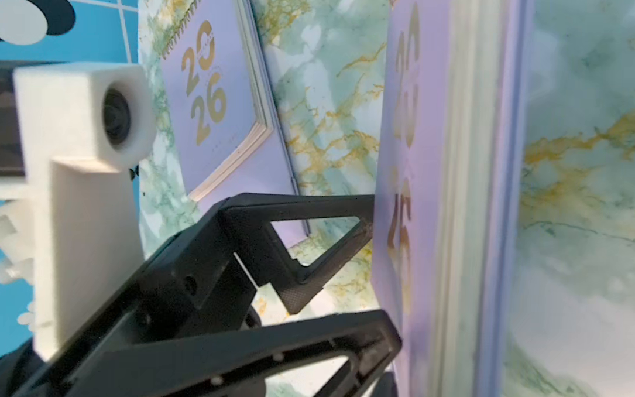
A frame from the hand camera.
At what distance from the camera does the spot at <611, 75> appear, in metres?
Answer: 0.114 metres
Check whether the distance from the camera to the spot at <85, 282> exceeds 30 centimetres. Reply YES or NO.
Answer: NO
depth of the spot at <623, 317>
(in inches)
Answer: 4.7 inches
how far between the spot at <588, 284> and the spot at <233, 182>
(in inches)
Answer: 10.8 inches
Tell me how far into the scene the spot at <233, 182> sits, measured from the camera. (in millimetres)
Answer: 345 millimetres
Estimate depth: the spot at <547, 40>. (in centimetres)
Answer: 13.1 centimetres
